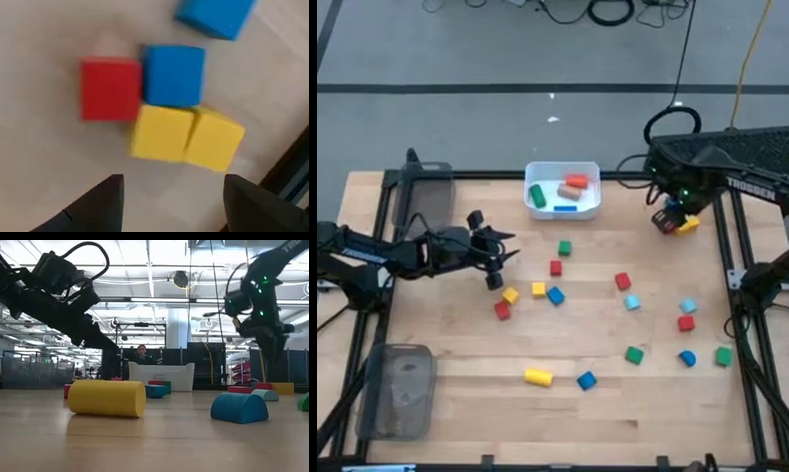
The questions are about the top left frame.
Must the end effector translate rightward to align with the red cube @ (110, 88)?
No.
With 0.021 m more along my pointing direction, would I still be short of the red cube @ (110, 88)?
Yes.
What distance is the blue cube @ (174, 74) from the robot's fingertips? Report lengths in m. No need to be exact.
It measures 0.06 m.
